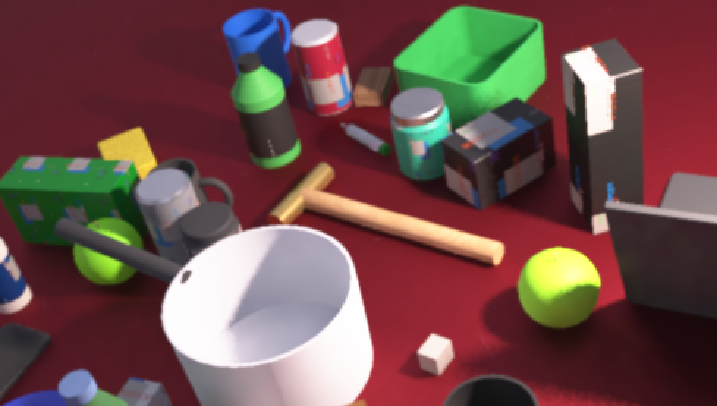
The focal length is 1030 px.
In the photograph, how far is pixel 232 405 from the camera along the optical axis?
100.7 cm

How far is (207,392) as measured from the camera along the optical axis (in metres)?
1.015

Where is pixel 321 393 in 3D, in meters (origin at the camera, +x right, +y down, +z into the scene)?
(-0.036, 0.188, 1.010)

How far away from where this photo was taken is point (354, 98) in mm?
1485

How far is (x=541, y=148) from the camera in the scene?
1251 mm

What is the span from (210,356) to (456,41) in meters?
0.622

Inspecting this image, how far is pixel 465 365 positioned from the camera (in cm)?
106.0

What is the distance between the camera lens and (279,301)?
1.175 meters

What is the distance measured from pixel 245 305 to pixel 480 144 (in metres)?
0.335

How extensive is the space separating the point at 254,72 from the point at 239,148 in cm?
15.3

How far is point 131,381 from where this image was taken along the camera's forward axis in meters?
1.082

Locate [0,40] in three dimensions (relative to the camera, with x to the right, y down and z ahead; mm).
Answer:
(-644, -293, 1854)

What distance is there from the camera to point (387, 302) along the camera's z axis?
1152 millimetres

